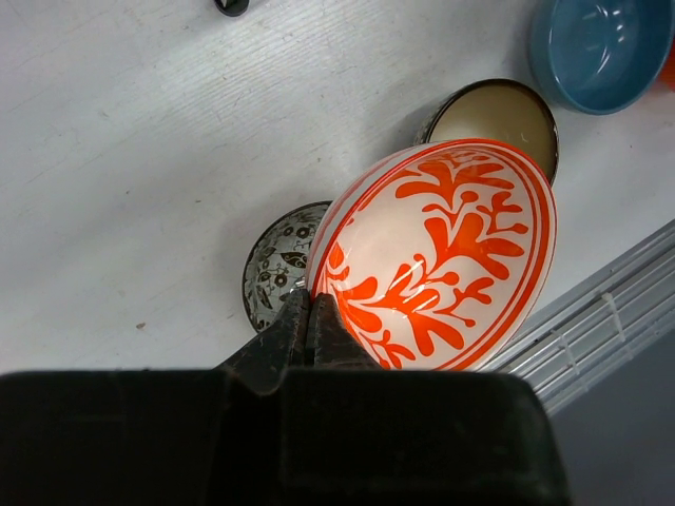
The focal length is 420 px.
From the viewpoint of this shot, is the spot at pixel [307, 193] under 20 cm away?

No

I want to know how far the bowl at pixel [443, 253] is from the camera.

20.3 cm

